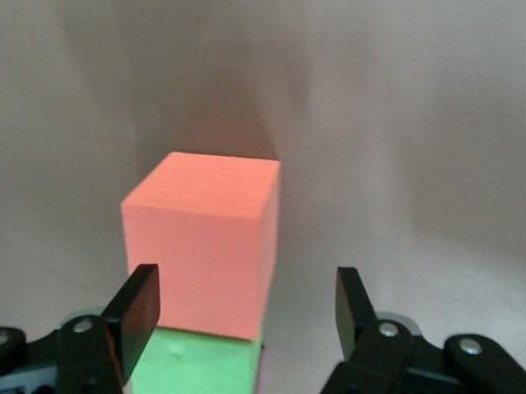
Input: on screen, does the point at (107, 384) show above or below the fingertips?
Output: Below
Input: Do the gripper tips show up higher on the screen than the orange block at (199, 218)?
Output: No
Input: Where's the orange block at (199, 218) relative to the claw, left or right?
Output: Left
